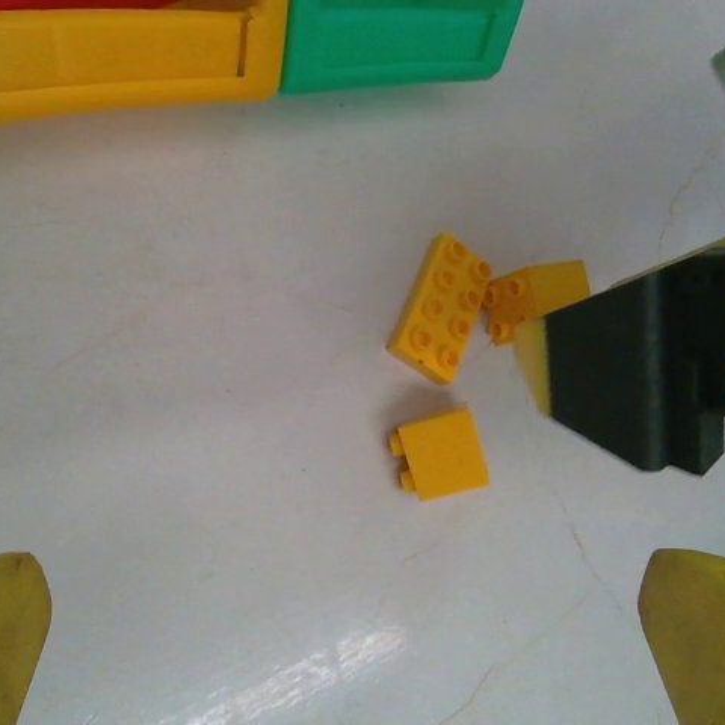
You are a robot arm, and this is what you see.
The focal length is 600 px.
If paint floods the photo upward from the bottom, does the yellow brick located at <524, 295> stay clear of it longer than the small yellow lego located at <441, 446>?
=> yes
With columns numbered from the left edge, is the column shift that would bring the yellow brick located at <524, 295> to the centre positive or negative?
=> negative
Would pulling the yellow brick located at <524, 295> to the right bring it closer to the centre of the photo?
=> no
